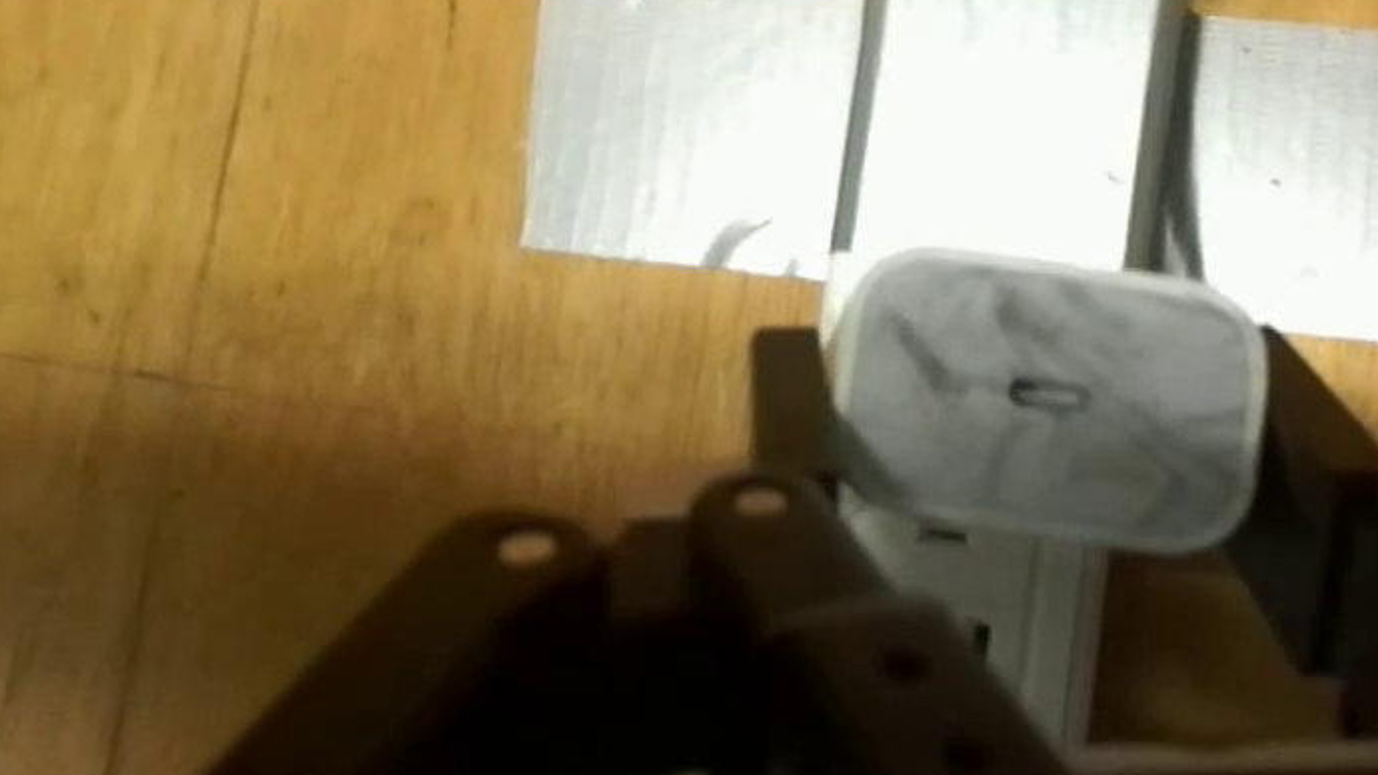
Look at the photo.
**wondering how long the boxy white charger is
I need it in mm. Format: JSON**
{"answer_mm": 45}

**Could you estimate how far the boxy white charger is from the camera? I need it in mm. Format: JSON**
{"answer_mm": 152}

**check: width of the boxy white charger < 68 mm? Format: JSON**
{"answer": true}

